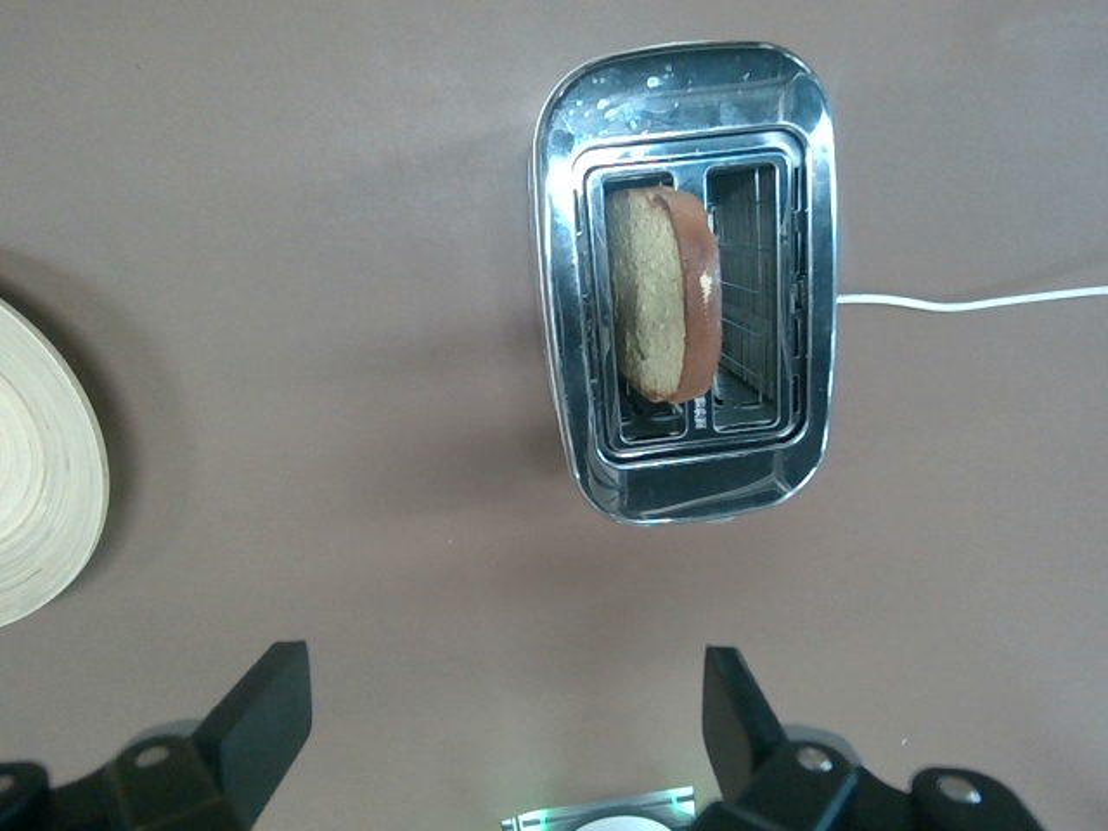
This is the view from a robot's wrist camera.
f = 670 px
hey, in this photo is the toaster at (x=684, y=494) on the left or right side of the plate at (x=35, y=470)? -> Right
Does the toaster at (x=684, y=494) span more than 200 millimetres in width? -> No
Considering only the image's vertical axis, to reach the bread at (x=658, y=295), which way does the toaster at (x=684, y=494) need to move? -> Up
